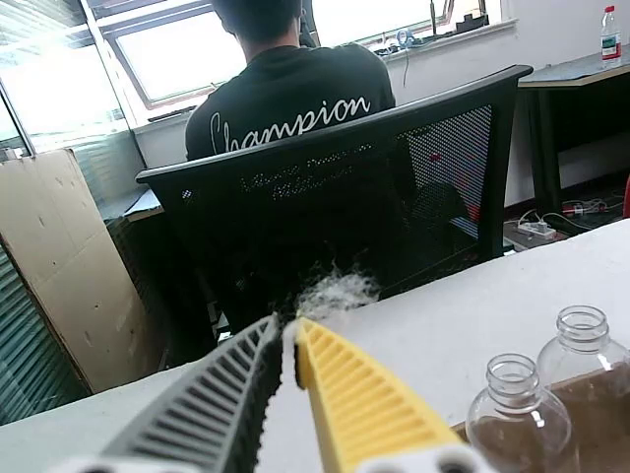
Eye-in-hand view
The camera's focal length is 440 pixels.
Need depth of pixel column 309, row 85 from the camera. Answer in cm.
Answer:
Approx. 80 cm
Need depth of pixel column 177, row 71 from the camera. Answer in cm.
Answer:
Approx. 210 cm
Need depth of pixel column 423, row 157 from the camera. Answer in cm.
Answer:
Approx. 55 cm
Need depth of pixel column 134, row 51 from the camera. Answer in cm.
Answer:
Approx. 204 cm
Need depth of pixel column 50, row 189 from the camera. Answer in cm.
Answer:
Approx. 108 cm
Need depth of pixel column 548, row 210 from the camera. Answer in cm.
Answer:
Approx. 226 cm
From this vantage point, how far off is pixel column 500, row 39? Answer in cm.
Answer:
Approx. 211 cm
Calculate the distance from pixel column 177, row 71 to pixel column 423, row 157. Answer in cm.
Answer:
Approx. 187 cm
